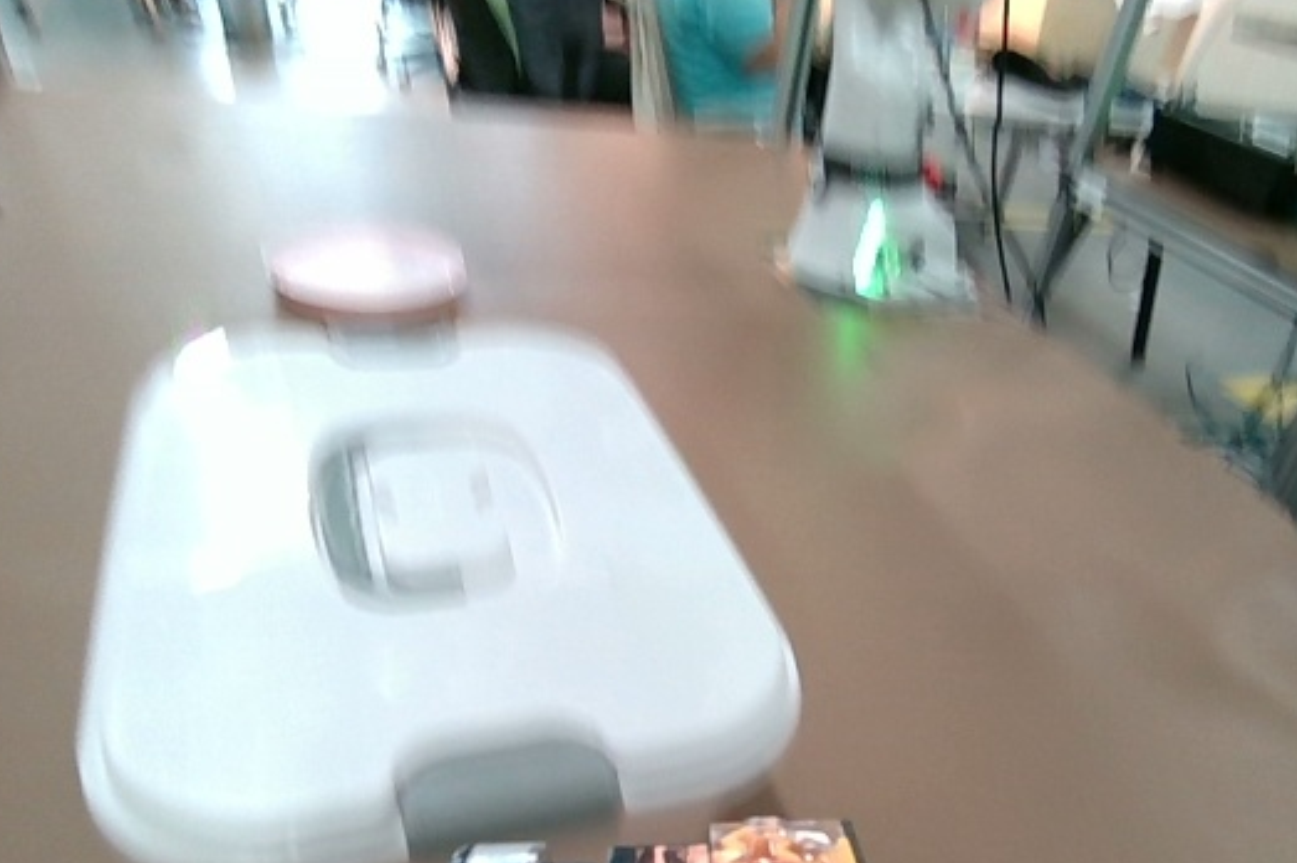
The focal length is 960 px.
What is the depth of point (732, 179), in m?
1.434
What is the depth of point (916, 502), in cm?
76.0
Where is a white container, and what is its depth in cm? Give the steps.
Location: (427, 603)
Opposite edges: (80, 755), (681, 464)
Apparent span = sqrt((681 - 80)**2 + (755 - 464)**2) = 668 px
True span ~ 26.9 cm
Distance from the camera = focal length * true span / apparent span = 960 * 26.9 / 668 = 38.7 cm
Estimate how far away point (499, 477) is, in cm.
43.8
